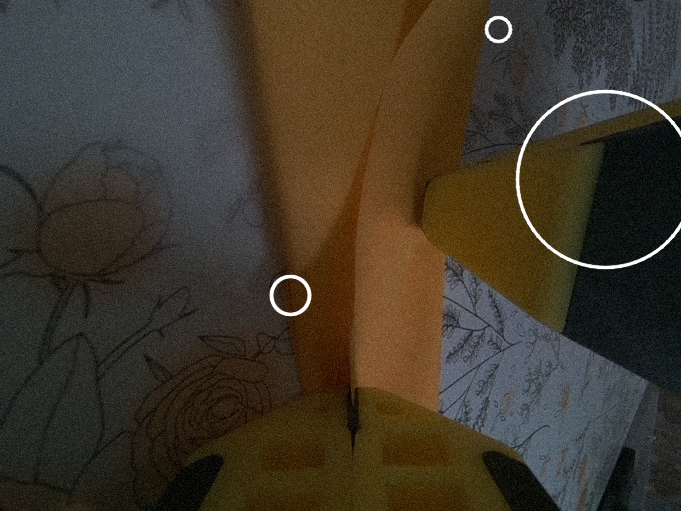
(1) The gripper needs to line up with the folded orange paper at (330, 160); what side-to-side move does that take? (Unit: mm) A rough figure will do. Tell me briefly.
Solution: 5mm left, approximately.
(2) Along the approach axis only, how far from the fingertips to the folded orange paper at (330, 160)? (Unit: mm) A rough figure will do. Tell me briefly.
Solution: Around 12mm forward.
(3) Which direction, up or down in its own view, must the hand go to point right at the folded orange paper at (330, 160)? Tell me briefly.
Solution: I'd say up.
